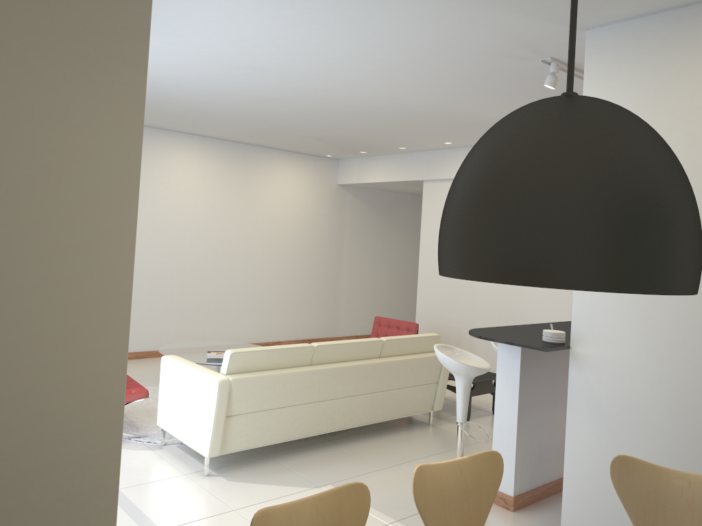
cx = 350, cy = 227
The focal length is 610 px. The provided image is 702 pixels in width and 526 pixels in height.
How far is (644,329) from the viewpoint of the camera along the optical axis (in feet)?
11.2

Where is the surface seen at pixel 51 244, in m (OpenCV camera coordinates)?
(-1.06, 0.06, 2.15)

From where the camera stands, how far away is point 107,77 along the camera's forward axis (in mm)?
2265

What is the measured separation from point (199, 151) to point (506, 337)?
6147 mm

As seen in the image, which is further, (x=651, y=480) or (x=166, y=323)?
(x=166, y=323)

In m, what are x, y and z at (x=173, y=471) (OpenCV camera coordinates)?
(-1.31, 1.81, 4.48)

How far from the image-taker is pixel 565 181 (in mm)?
1217

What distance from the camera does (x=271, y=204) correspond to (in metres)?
9.68

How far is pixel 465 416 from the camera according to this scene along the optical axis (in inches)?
180

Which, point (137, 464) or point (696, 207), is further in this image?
point (137, 464)

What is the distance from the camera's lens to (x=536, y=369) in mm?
4305

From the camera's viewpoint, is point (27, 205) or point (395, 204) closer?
point (27, 205)

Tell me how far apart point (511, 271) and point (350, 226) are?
31.3 feet

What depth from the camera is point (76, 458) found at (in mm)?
2220

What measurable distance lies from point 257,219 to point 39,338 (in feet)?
24.3

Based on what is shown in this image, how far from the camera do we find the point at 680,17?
3.38 m

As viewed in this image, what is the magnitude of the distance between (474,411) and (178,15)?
4974mm

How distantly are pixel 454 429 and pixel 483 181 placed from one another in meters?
5.11

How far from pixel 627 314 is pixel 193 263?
6579mm

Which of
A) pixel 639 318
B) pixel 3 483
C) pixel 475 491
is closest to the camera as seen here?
pixel 3 483

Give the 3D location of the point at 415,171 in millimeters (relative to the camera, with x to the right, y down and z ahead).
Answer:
(979, -842, 9176)

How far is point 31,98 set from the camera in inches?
82.6

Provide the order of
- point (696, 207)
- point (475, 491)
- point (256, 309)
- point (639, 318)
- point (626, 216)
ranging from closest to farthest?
point (626, 216), point (696, 207), point (475, 491), point (639, 318), point (256, 309)
